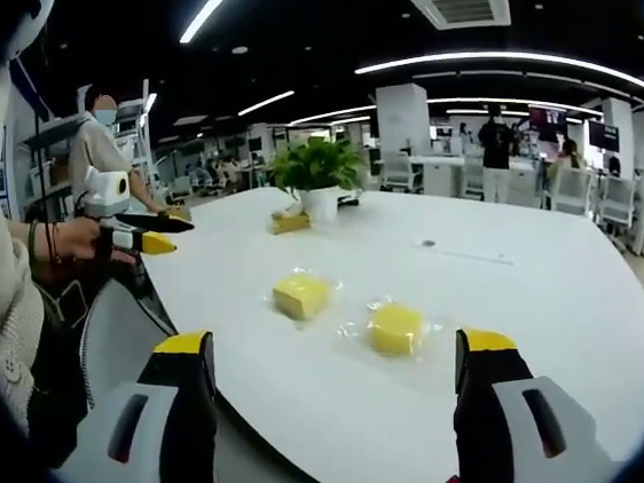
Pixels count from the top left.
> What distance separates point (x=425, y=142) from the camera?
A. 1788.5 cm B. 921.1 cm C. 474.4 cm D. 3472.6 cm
C. 474.4 cm
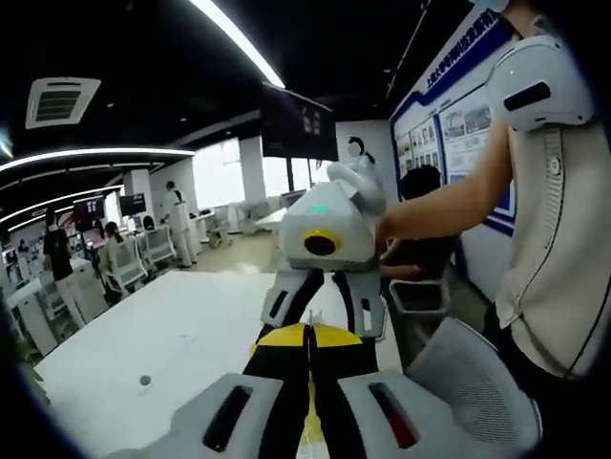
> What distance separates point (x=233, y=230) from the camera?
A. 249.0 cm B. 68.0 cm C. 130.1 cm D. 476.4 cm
D. 476.4 cm
